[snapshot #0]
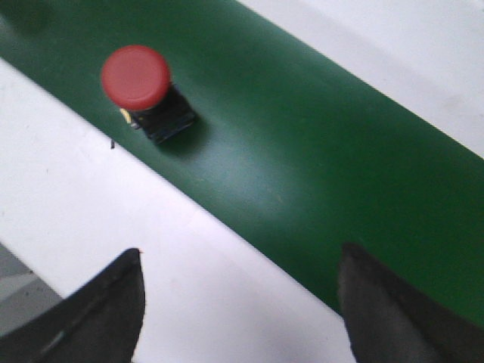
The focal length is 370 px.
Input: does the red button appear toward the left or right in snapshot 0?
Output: left
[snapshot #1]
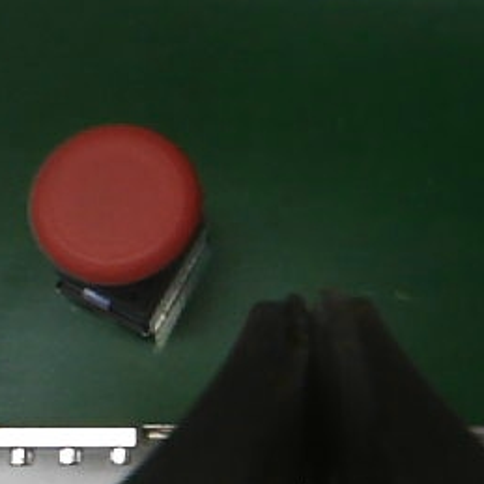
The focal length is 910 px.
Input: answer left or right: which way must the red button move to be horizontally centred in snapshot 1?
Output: right
